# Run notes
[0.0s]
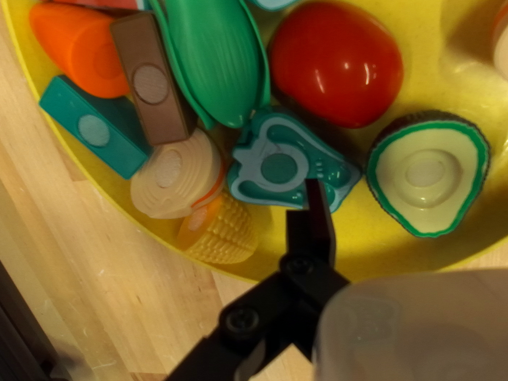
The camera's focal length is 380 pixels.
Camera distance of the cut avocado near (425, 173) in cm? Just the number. 15.8
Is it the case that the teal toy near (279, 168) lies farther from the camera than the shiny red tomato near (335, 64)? Yes.
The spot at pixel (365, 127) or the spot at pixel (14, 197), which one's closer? spot at pixel (365, 127)
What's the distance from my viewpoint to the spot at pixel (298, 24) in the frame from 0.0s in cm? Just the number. 14.3
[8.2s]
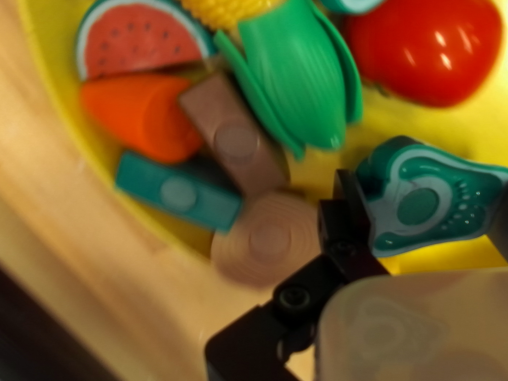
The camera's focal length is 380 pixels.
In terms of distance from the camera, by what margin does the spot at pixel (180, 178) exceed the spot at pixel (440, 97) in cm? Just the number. 2.1
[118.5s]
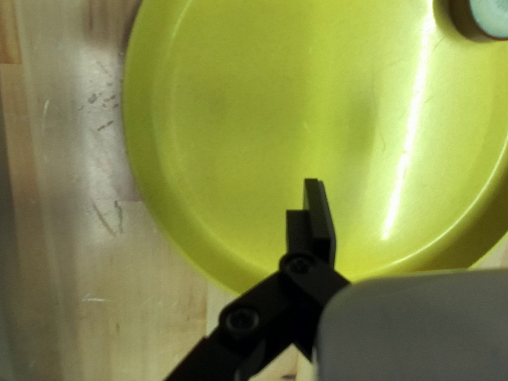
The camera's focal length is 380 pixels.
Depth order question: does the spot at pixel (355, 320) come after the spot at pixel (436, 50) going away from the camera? No.
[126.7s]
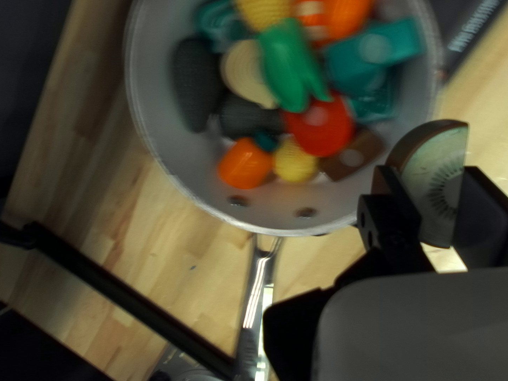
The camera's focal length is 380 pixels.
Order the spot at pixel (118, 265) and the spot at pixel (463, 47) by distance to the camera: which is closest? spot at pixel (463, 47)
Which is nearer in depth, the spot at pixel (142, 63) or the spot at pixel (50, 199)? spot at pixel (142, 63)
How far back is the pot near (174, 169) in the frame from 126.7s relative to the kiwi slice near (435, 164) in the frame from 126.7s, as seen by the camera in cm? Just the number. 11.6
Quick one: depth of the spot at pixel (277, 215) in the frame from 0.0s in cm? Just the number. 20.9
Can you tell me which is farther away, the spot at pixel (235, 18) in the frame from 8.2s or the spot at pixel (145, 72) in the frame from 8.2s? spot at pixel (145, 72) in the frame from 8.2s
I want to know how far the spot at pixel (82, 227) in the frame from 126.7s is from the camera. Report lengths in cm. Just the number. 49.2
